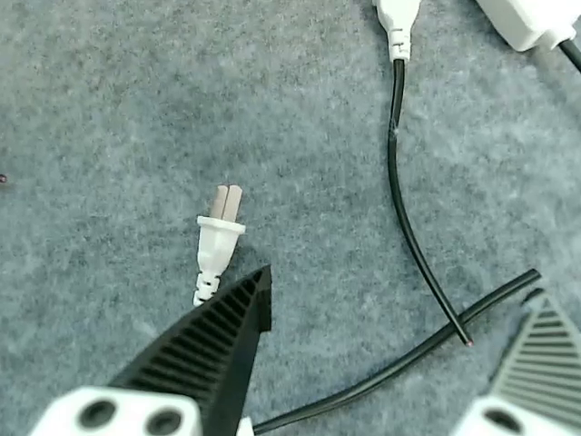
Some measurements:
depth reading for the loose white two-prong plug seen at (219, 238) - 16.8 centimeters.
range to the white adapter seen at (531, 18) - 17.6 centimeters.
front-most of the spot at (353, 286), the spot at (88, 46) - The spot at (353, 286).
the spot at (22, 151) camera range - 20.5 centimeters.
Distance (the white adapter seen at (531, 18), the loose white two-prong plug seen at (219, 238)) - 16.3 centimeters.
